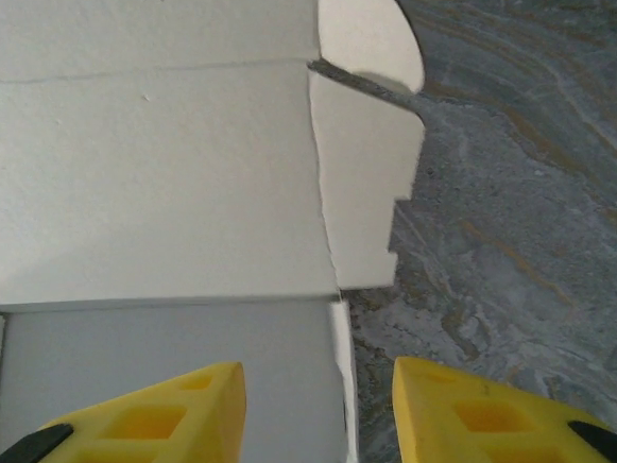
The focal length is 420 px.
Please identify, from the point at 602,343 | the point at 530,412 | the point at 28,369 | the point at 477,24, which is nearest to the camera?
the point at 530,412

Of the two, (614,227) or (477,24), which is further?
(477,24)

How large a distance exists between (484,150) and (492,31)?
6.6cm

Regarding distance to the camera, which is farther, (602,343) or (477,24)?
(477,24)

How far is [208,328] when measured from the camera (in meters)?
0.237

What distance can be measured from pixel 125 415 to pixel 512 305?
7.47 inches

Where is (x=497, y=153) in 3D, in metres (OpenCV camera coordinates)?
(0.098, -0.041, 0.213)

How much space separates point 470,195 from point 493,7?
0.104 m

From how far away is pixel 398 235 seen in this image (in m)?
0.220

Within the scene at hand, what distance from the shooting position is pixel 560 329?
7.89 inches

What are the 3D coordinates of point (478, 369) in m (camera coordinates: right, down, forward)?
(0.085, 0.069, 0.207)

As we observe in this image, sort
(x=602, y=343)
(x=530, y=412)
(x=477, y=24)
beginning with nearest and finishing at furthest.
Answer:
(x=530, y=412) → (x=602, y=343) → (x=477, y=24)

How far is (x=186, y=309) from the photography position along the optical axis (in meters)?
0.242

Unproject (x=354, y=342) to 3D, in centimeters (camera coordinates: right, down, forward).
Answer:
(2.4, 5.9, 22.0)

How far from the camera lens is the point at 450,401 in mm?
71

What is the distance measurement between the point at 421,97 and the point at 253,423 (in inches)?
7.86

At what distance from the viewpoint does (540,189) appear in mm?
207

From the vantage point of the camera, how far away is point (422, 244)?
0.712 ft

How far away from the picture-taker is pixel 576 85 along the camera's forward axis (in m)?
0.208

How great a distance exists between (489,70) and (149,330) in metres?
0.240

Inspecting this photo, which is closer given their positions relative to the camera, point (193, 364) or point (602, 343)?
point (602, 343)

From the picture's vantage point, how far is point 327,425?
0.720 ft

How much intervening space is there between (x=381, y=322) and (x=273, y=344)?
60 mm
